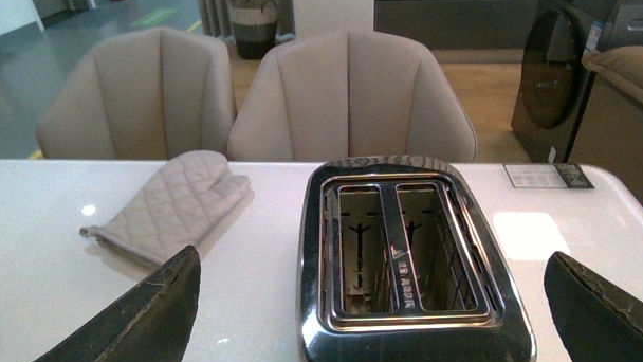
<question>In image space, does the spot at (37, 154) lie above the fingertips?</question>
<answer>Yes.</answer>
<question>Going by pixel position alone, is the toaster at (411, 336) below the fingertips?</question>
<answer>Yes.</answer>
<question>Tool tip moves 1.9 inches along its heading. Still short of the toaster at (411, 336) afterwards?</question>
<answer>Yes</answer>
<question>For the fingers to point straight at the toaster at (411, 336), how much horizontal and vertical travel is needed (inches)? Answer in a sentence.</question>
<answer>Adjust 1.5 inches right and 5.7 inches down.</answer>
